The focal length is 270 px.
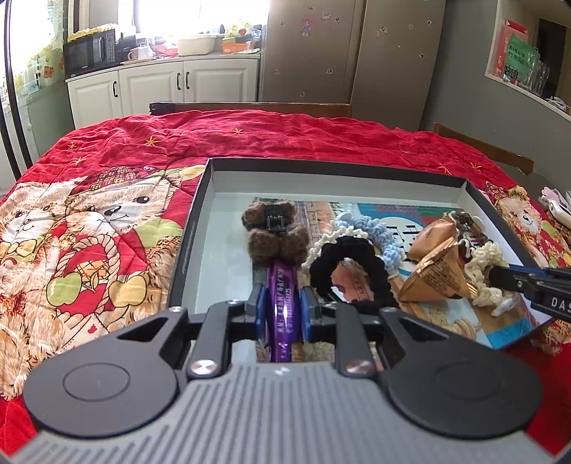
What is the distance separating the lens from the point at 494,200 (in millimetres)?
331

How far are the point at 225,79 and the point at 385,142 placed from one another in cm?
132.9

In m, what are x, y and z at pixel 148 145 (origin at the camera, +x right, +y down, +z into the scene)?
(-0.199, -0.121, 0.345)

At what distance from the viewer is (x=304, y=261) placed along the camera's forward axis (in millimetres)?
183

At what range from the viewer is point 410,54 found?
3.437 ft

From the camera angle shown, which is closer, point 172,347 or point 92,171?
point 172,347

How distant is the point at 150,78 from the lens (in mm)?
1315

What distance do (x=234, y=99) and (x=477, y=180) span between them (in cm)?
146.3

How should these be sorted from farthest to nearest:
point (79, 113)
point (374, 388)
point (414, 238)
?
1. point (79, 113)
2. point (414, 238)
3. point (374, 388)

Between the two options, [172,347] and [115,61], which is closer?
[172,347]

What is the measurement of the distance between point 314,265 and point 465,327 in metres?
0.136

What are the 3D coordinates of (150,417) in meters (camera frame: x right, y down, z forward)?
(-0.028, 0.040, 0.040)

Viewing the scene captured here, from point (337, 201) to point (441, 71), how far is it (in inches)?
57.41

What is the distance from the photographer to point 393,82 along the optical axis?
3.786ft

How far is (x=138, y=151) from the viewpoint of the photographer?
332 mm

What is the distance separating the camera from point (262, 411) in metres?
0.046

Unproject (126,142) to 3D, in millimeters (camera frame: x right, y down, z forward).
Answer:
(-245, -131, 349)

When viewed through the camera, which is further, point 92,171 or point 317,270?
point 92,171

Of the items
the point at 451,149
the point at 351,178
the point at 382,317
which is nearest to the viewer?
the point at 382,317

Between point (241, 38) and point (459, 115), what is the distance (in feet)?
4.471

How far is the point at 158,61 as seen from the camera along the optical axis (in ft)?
4.125

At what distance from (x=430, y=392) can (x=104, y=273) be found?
22.4 centimetres

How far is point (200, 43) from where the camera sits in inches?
51.61
